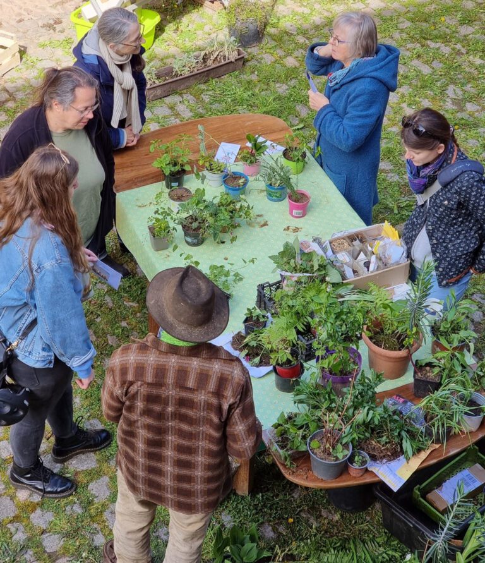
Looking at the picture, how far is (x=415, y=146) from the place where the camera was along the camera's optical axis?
350 cm

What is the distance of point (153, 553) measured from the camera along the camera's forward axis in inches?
136

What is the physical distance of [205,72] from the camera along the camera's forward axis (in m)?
7.15

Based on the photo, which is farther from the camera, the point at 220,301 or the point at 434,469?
the point at 434,469

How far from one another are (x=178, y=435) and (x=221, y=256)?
5.09ft

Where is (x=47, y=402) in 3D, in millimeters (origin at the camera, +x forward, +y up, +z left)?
(3297, -646, 1043)

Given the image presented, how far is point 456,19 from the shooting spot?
823 centimetres

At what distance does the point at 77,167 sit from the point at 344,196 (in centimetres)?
222

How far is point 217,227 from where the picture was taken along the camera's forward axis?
154 inches

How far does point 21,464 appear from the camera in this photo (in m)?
3.61

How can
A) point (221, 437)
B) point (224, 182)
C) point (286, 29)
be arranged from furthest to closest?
point (286, 29), point (224, 182), point (221, 437)

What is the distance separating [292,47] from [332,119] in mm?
3965

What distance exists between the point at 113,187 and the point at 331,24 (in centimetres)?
497

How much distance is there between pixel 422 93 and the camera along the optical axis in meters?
7.00

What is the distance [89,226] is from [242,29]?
4.48 metres

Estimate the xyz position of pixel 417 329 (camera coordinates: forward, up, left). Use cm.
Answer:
(312, -24, -88)

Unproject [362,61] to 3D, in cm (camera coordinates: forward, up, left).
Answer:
(402, 143, -78)

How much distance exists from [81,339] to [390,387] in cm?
160

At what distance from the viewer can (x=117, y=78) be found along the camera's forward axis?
14.5 ft

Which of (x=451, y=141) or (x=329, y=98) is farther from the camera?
(x=329, y=98)

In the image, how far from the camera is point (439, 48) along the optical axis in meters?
7.71

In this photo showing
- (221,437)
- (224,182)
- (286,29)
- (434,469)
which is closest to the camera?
(221,437)
